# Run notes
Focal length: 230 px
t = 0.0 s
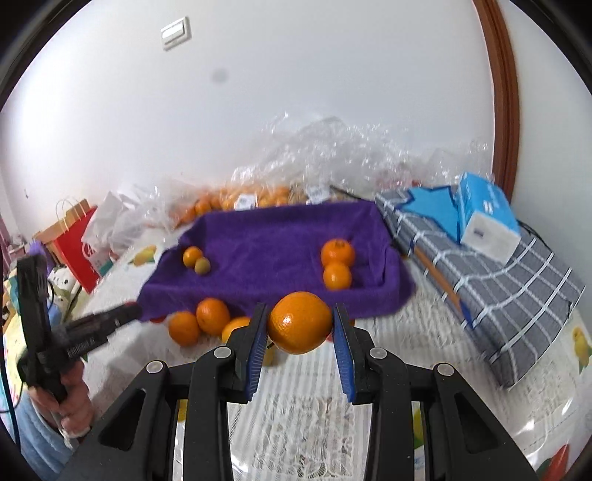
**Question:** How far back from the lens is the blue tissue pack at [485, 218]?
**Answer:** 0.216 m

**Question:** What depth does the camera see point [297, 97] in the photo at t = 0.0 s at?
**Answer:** 0.424 m

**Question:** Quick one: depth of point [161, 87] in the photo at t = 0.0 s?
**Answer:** 0.409 m

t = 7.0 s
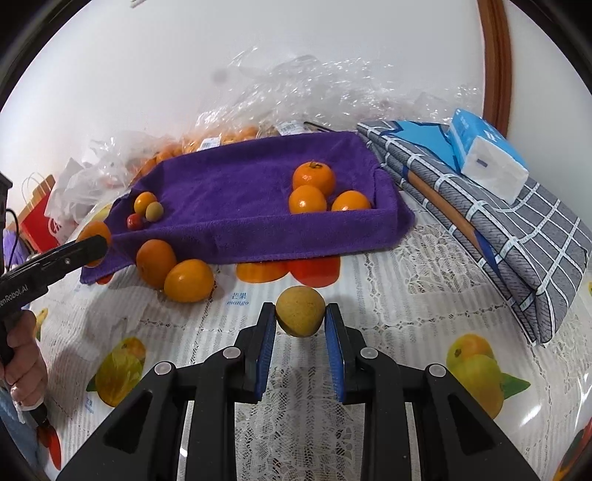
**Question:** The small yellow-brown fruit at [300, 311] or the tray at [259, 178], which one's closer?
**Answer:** the small yellow-brown fruit

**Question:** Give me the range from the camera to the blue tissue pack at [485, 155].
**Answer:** 0.173 m

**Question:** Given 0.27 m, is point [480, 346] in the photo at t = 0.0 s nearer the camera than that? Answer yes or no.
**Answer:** yes

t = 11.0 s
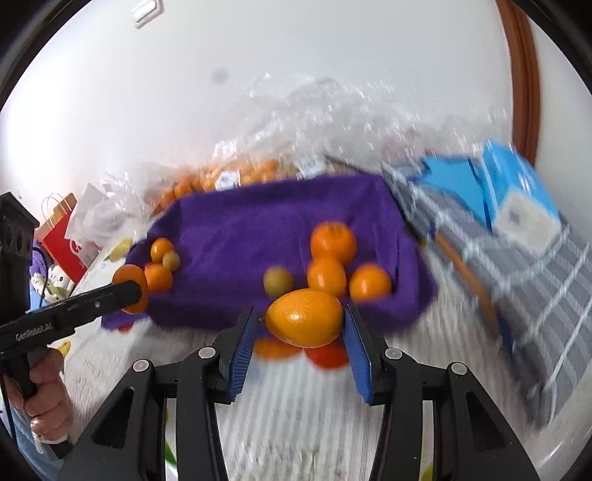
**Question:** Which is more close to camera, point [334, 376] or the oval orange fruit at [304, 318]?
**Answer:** the oval orange fruit at [304, 318]

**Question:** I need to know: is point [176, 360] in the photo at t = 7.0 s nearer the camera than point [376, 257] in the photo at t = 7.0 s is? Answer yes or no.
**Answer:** yes

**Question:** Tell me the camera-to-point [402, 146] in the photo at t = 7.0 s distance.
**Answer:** 0.212 m

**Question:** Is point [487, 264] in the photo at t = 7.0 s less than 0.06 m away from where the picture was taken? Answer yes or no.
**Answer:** no

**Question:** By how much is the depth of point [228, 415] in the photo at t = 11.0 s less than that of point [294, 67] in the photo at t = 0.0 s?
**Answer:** 0.248 m

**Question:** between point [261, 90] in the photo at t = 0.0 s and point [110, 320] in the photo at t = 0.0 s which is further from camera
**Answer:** point [261, 90] in the photo at t = 0.0 s

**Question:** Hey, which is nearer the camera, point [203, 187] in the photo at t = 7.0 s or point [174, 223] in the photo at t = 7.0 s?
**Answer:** point [174, 223] in the photo at t = 7.0 s

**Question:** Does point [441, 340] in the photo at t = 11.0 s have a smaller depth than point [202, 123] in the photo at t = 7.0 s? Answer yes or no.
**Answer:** yes

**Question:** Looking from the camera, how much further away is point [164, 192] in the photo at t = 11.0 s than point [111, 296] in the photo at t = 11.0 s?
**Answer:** 0.274 m

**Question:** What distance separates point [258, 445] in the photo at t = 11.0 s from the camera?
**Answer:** 0.113 m

